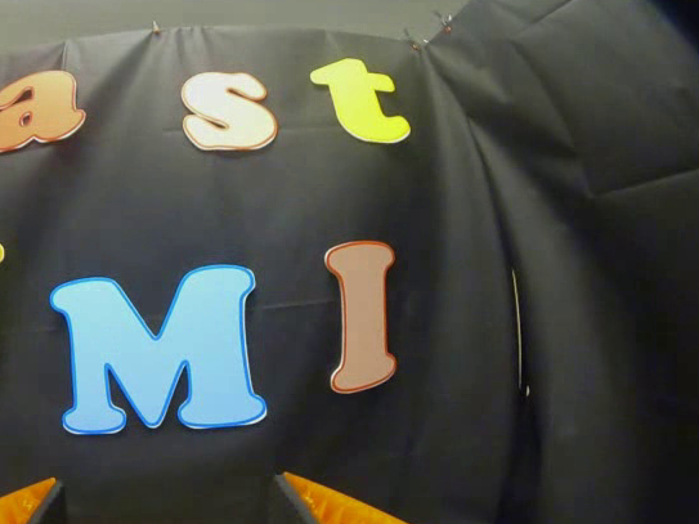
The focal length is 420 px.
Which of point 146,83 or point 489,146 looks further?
point 489,146

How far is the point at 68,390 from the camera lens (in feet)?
1.640

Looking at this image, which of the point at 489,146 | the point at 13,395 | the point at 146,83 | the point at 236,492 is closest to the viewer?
the point at 13,395

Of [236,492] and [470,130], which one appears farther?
[470,130]

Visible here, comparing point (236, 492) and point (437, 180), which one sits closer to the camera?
point (236, 492)

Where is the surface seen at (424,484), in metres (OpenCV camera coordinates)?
(0.194, 0.470, 0.713)

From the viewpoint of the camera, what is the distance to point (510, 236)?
0.839m

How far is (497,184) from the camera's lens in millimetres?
875

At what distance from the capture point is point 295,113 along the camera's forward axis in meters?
0.833

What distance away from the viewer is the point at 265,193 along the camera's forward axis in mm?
739

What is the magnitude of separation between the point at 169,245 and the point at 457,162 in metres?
0.657

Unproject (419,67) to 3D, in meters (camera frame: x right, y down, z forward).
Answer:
(0.253, -0.595, 1.038)

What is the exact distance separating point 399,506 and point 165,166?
864 mm

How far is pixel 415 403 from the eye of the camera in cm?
74.9

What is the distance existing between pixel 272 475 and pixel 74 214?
2.035 ft

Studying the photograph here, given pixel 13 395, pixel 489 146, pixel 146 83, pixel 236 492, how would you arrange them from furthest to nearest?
1. pixel 489 146
2. pixel 146 83
3. pixel 236 492
4. pixel 13 395

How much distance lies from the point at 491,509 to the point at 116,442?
789 millimetres

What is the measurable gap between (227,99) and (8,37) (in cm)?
130.9

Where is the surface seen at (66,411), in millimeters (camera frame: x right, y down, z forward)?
(-424, 267, 489)

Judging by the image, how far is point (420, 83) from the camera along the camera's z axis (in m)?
1.015

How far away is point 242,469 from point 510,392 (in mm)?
551

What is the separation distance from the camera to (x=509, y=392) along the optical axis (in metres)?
0.773

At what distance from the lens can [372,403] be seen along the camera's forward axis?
0.713 m
